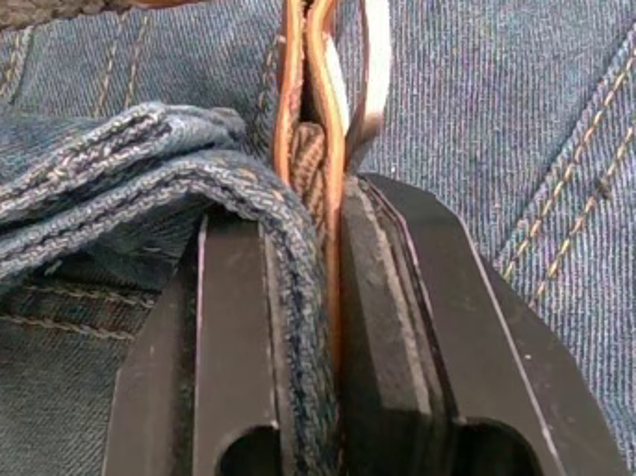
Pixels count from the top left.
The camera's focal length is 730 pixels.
Q: how about the point at column 623, row 80, is it farther than 0.06 meters from the camera
A: Yes.
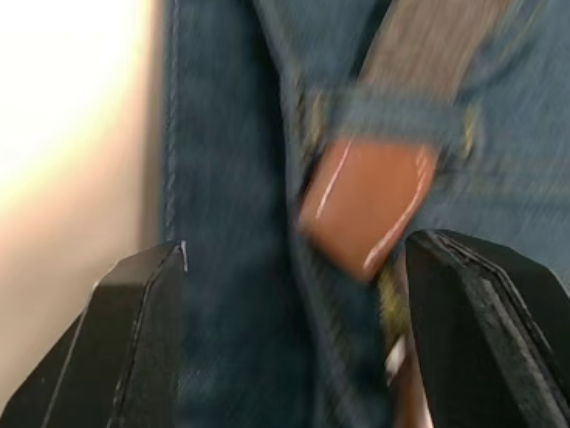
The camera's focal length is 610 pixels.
Q: how about the point at column 270, row 176, is it farther than 0.27 meters from the camera
A: No.
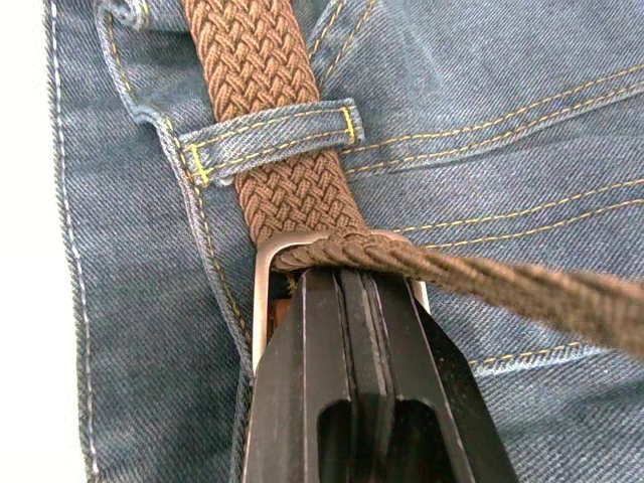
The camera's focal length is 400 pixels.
Q: how about the point at column 189, row 174, is it farther than 0.06 meters from the camera
A: Yes.
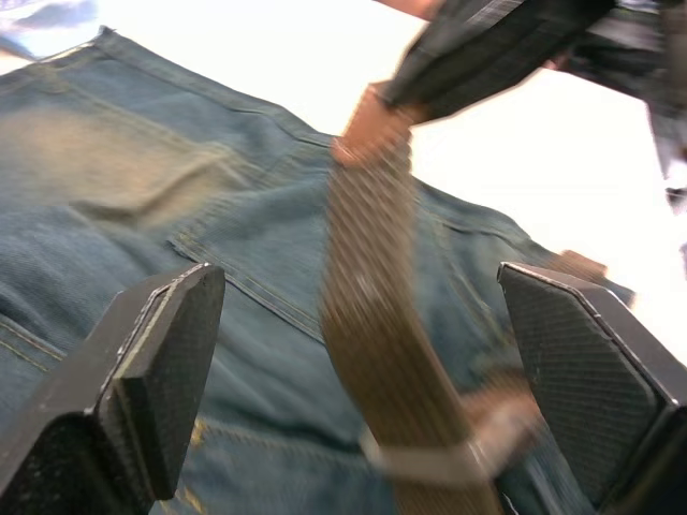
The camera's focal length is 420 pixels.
Q: how about the point at column 261, row 269, is it farther than 0.5 meters from the camera
A: No.
